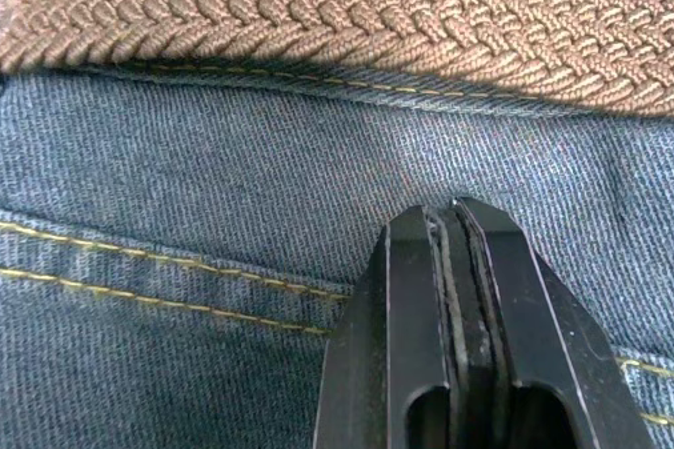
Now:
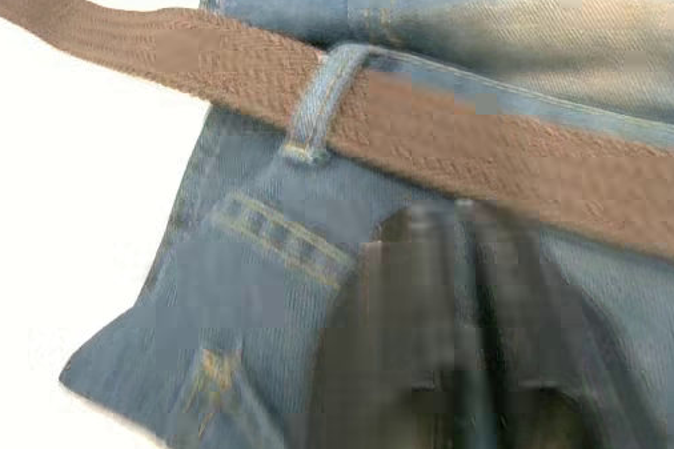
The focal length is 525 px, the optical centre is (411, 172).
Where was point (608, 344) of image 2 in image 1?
on the gripper
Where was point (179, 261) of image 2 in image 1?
out of view
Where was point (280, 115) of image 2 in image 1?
out of view
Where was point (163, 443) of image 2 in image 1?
out of view
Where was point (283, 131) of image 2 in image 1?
out of view
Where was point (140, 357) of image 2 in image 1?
out of view
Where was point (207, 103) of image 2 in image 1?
out of view
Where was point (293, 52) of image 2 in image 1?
out of view
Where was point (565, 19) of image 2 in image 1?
out of view
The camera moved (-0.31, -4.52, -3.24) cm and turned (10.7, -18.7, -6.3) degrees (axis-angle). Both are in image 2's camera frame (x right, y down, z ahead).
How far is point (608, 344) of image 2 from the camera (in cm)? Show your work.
Match in image 1: it moves with the camera, so can't triangulate
Depth ~ 6.4 cm
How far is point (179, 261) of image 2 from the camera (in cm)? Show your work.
Match in image 1: out of view, so can't triangulate
Depth ~ 10.4 cm
